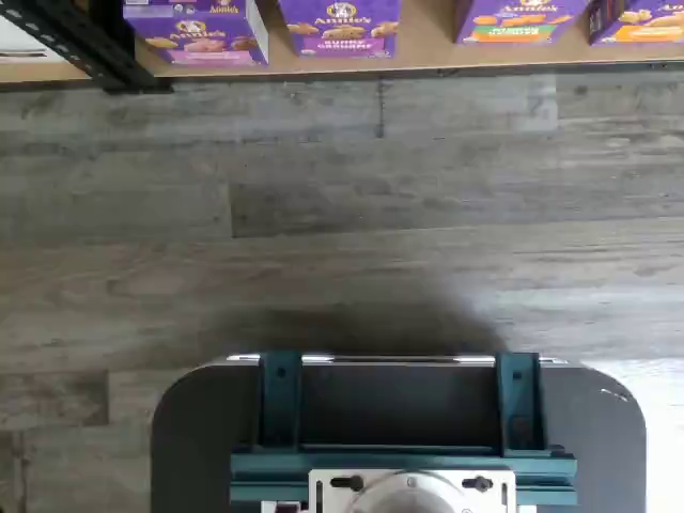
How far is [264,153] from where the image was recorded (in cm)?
99.4

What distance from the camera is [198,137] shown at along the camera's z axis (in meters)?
0.997

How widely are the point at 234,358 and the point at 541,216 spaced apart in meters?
0.533

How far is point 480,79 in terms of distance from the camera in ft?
3.241

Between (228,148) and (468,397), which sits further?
(228,148)

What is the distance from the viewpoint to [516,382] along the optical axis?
2.054 feet

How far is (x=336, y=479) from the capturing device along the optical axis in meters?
0.570

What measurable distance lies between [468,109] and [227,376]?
1.868 feet

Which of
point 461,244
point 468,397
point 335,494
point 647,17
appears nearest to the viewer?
point 335,494

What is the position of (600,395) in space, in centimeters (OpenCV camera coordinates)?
(25.4, 13.0, 66.1)

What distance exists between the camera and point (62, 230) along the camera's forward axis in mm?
1001

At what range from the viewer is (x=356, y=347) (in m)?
0.984

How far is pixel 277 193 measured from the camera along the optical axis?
3.256 ft

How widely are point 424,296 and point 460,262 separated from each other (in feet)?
0.246

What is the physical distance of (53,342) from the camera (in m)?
0.999

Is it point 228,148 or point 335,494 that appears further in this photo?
point 228,148

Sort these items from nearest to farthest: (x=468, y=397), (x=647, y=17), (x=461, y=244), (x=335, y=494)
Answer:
(x=335, y=494) → (x=468, y=397) → (x=647, y=17) → (x=461, y=244)

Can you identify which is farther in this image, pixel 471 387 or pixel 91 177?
pixel 91 177

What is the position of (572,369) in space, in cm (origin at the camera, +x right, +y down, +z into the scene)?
(22.7, 10.4, 66.5)

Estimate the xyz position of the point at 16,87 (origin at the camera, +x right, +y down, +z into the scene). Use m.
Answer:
(-0.519, -0.281, 1.005)

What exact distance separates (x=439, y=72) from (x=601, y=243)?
1.158 feet

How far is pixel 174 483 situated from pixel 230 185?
0.480m

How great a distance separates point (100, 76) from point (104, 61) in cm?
6.5
